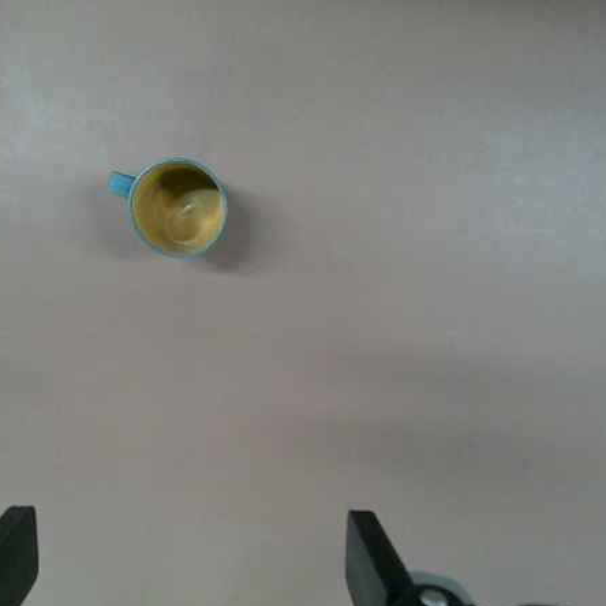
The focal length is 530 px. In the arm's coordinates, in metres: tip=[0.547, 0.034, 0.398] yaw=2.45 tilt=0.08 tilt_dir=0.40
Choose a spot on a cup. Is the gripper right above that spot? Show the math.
Cup: pixel (178, 206)
Spot straight below the gripper: (231, 314)
Gap right in the image ≈ -0.052 m
Gap up in the image ≈ 0.111 m
Image right, in the arm's axes = (cos(yaw), sin(yaw)) = (cos(2.45), sin(2.45)) = (-0.770, 0.638)
Image up, in the arm's axes = (-sin(yaw), cos(yaw)) = (-0.638, -0.770)
Move = gap right × image right + gap up × image up = -0.052 × (-0.770, 0.638) + 0.111 × (-0.638, -0.770) = (-0.031, -0.119) m
Target = tip + move = (0.547, 0.034) + (-0.031, -0.119) = (0.516, -0.085) m
Length of the move = √((-0.031)² + (-0.119)²) = 0.123 m
Lined up (within 0.02 m)? 0.123 ≥ 0.02, so no
